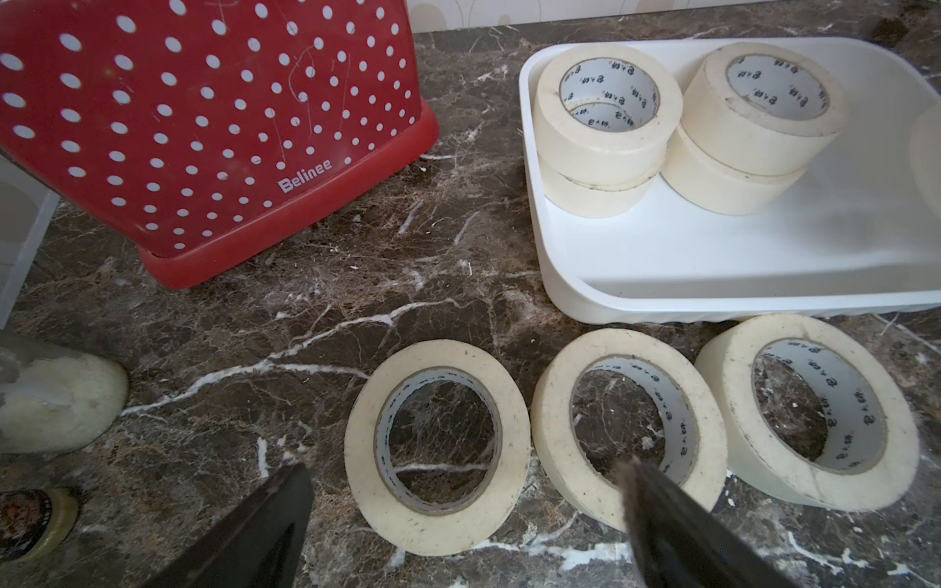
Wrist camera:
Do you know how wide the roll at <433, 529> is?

about 113 millimetres

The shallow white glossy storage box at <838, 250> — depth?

about 299 millimetres

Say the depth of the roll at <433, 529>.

about 186 millimetres

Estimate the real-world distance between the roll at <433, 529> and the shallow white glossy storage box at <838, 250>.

about 407 millimetres

